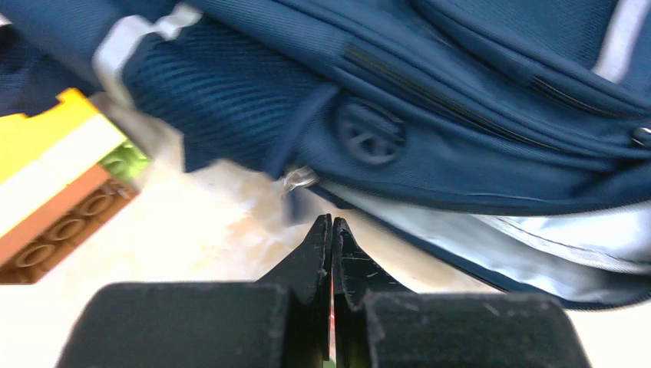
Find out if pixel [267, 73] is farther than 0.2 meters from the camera No.
